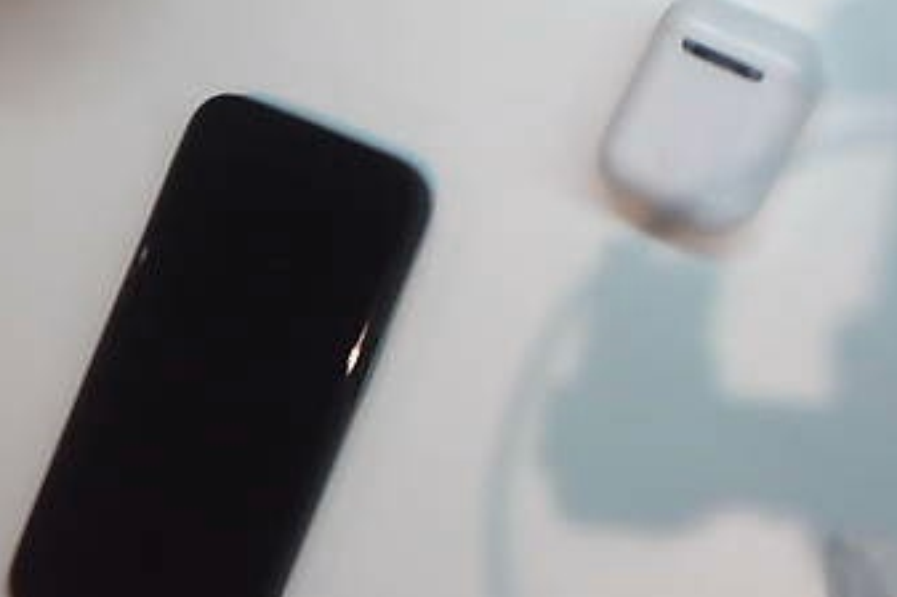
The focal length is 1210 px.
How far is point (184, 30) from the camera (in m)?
0.382
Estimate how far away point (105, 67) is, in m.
0.391
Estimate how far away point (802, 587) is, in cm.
29.2
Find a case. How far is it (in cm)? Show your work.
Pixel: (706, 113)
Opposite edges: (633, 77), (786, 156)
Apparent span = √((786 - 633)² + (156 - 77)²) = 172 px
Physical span ≈ 4.3 cm
Distance from the camera = focal length · physical span / apparent span = 1210 · 4.3 / 172 = 30.2 cm
